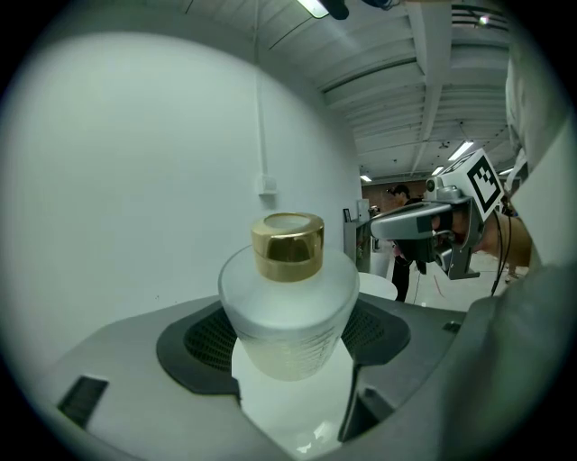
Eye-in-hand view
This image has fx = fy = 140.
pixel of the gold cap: (287,247)
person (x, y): (402,277)
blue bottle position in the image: no blue bottle visible
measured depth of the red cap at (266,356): not in view
